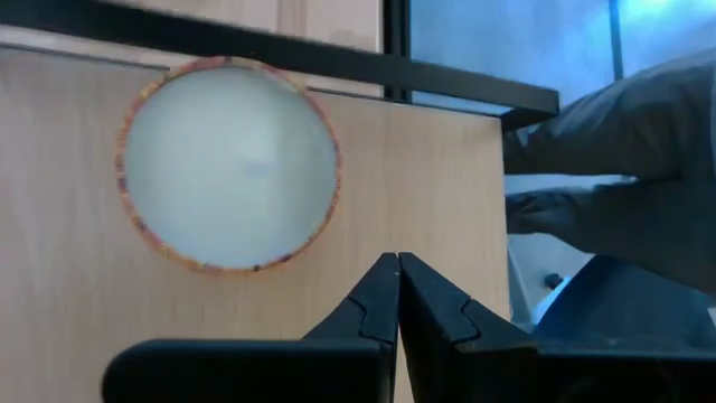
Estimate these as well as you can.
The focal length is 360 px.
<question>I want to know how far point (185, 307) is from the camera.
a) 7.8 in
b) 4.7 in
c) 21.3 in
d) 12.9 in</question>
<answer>b) 4.7 in</answer>
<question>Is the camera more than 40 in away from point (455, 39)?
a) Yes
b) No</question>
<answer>a) Yes</answer>
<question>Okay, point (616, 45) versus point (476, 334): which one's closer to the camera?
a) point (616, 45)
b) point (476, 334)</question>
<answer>b) point (476, 334)</answer>
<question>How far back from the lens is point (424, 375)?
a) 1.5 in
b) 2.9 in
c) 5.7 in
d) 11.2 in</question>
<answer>b) 2.9 in</answer>
